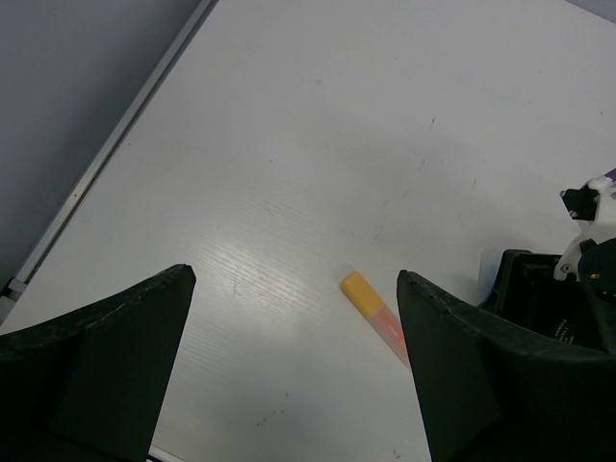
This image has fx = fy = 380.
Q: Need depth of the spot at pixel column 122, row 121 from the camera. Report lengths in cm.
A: 41.6 cm.
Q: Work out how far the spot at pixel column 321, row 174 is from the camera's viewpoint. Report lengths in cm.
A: 40.8 cm.
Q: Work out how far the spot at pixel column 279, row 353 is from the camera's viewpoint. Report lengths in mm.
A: 361 mm.
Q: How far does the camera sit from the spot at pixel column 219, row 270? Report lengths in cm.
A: 37.4 cm.
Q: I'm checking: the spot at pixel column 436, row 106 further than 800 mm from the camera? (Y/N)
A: N.
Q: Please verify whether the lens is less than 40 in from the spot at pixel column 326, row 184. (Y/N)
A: Y.
